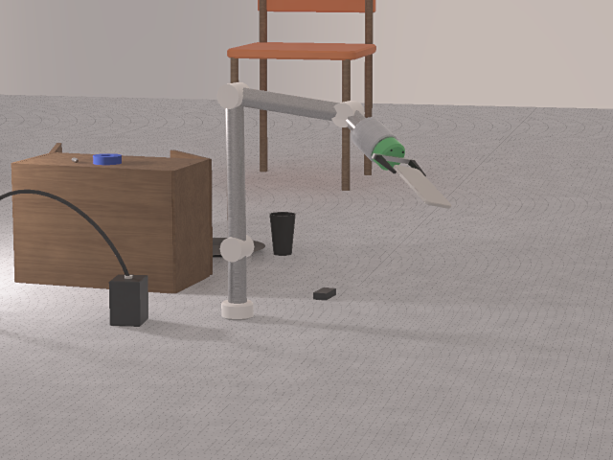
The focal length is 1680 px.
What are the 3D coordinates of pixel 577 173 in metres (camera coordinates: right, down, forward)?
(0.960, -0.199, 5.958)

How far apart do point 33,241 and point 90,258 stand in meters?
0.154

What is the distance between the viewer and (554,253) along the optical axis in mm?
4447

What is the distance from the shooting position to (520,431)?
9.303ft

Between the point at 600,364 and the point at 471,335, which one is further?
the point at 471,335

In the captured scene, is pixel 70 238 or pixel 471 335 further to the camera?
pixel 70 238

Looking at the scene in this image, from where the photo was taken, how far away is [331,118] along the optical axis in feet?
11.817

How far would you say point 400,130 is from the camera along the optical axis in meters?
7.294

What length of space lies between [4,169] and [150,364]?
115.49 inches

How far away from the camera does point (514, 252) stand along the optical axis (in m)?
4.460

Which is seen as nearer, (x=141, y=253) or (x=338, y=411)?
(x=338, y=411)

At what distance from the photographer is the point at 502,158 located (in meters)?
6.373

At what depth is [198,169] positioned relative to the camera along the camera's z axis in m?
4.029

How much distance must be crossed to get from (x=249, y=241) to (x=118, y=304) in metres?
0.318

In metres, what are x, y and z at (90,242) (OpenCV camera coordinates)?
(-0.512, 0.031, 3.980)

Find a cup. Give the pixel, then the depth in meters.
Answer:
[283,232], 4.392 meters

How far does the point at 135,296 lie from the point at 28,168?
0.584 meters

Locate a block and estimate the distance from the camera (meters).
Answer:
[324, 293], 3.862 meters

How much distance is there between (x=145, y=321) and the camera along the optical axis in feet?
11.942
